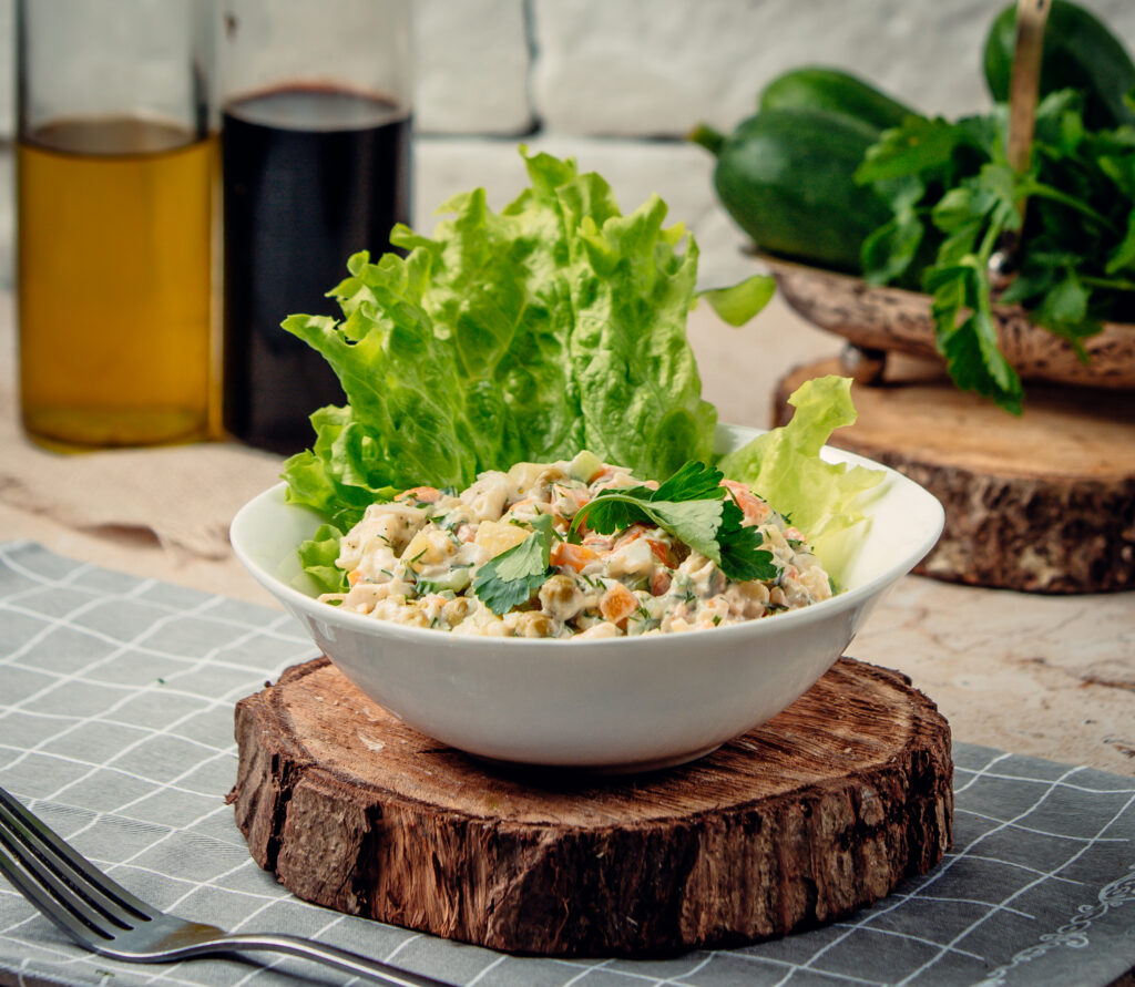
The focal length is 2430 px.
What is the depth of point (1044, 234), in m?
0.90
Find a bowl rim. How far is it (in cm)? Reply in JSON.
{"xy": [593, 644], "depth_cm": 57.3}
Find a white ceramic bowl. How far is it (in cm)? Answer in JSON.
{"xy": [594, 675], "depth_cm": 58.2}
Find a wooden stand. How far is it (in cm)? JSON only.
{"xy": [586, 830], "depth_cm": 60.0}
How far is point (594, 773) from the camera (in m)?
0.63
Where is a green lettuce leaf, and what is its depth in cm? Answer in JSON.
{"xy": [509, 346], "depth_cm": 72.5}
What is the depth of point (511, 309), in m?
0.72
